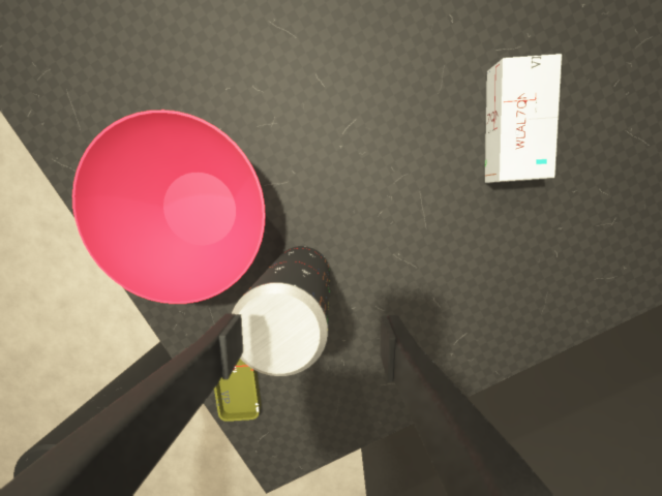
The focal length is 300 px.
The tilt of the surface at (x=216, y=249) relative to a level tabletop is 45°.
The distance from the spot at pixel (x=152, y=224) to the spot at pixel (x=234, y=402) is 195 mm.
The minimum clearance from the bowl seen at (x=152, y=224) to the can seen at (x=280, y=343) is 13 mm.
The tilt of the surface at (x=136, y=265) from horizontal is 57°.
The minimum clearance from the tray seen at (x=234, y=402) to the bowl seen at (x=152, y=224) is 86 mm.
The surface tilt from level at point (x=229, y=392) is 0°.
